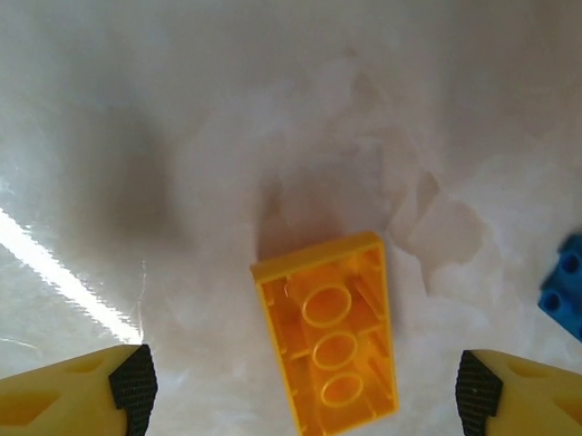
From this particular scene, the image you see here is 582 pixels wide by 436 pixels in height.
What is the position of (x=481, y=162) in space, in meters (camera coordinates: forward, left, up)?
(0.128, -0.057, 0.017)

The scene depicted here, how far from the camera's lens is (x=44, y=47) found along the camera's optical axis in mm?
87

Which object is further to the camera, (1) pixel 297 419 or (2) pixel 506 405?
(1) pixel 297 419

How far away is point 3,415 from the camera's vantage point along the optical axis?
0.07 metres

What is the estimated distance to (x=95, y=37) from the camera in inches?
3.50

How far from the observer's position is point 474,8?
0.349 feet

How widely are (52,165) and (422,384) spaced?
0.480ft

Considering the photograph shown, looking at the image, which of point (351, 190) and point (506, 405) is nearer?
point (506, 405)

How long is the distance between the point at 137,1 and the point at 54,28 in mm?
17

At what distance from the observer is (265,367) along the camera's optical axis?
14.3cm

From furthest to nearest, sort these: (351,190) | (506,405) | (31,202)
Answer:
1. (351,190)
2. (31,202)
3. (506,405)

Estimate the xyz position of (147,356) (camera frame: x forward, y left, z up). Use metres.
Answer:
(0.093, 0.030, -0.029)

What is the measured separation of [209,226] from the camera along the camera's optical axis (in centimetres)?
11.5

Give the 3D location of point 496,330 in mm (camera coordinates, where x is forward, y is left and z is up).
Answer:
(166, -79, -43)

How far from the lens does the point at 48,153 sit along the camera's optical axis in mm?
97

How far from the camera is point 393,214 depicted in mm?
128

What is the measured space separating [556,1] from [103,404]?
0.14 meters

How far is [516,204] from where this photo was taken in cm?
14.0

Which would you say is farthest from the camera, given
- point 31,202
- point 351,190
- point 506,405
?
point 351,190

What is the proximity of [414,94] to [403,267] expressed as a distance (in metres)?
0.06

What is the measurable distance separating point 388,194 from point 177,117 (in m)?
0.06

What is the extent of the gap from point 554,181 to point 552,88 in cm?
3.2

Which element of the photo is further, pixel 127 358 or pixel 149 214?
pixel 149 214
